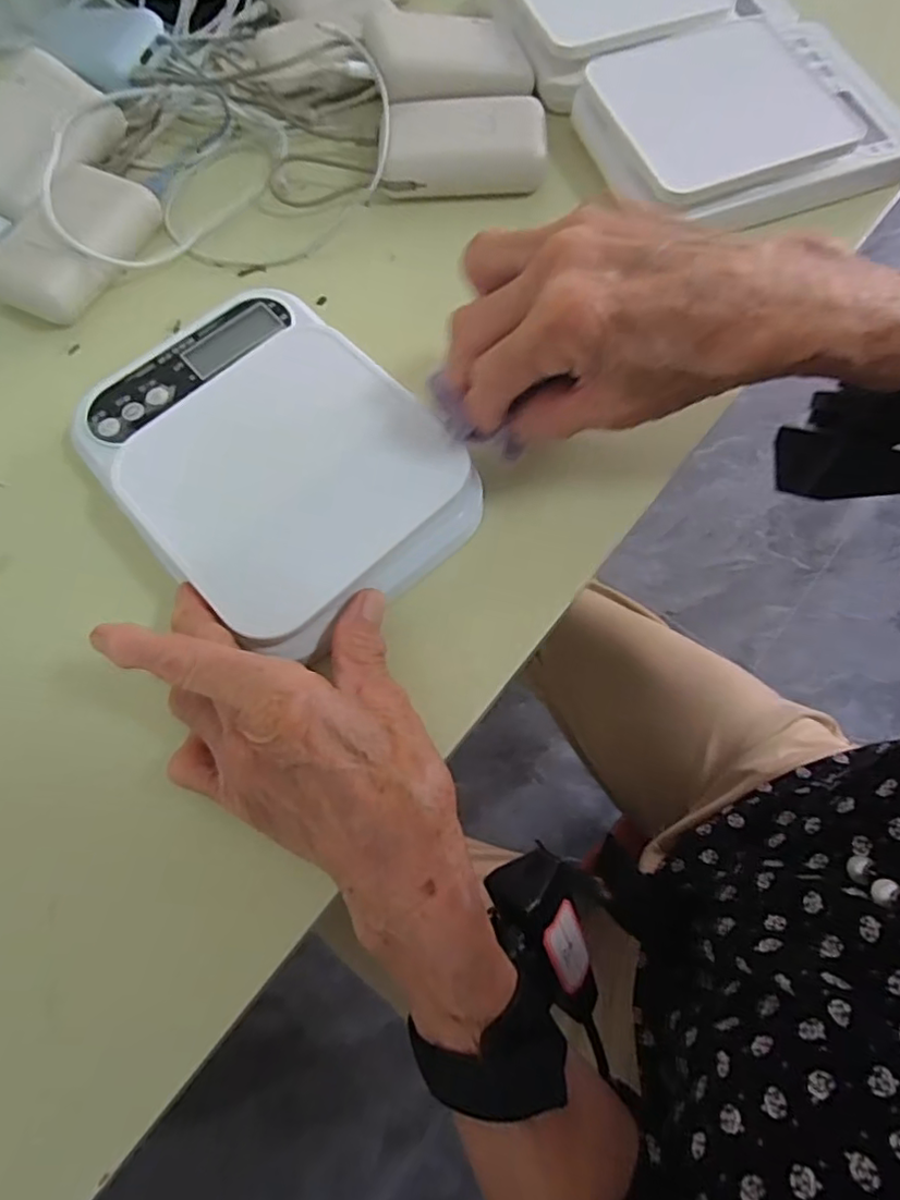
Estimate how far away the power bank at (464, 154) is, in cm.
40.2
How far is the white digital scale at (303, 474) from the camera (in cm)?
32.1
